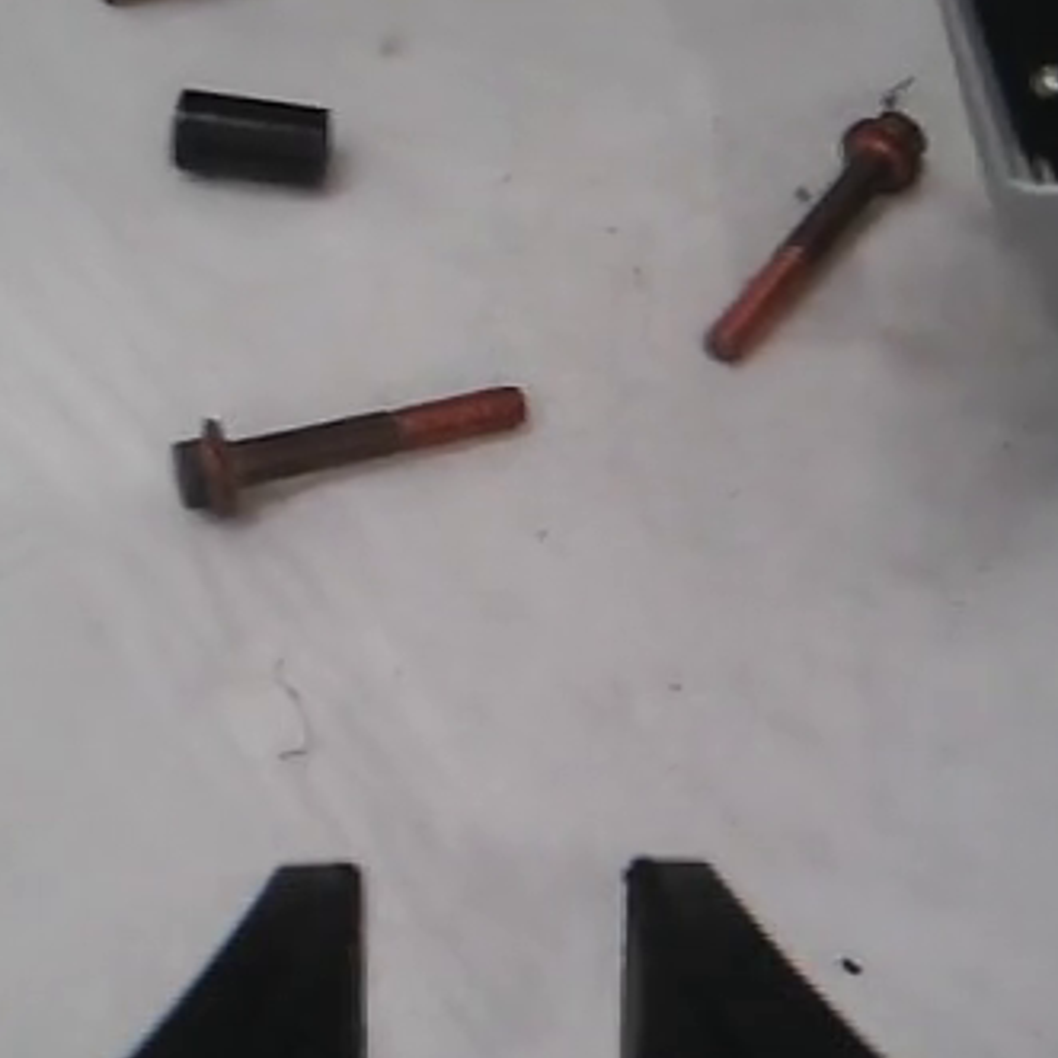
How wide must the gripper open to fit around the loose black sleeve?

1.7 cm.

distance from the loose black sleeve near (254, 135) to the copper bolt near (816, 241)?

12.7 cm.

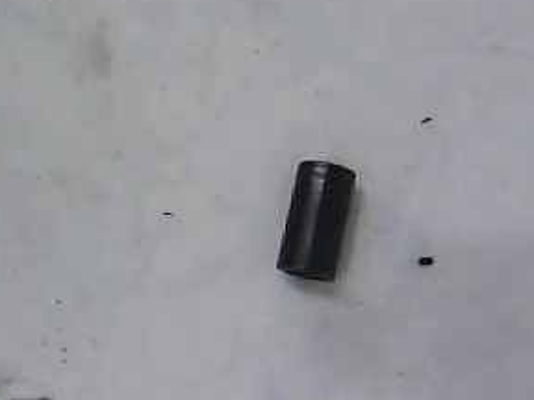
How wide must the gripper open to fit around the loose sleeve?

1.9 cm.

